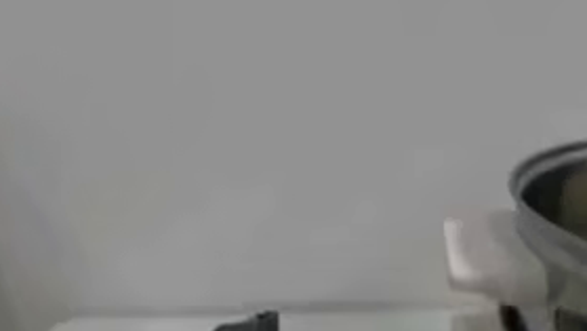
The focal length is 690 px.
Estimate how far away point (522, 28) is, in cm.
65.1
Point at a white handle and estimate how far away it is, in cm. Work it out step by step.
Location: (495, 270)
Opposite edges: (449, 267), (532, 255)
Size in pixels = √((532 − 449)² + (267 − 255)²) = 84 px
Physical size ≈ 4.0 cm
Depth = focal length × physical size ÷ size in pixels = 690 × 4.0 ÷ 84 = 32.9 cm
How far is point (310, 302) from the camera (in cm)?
71.2
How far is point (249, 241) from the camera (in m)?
0.694
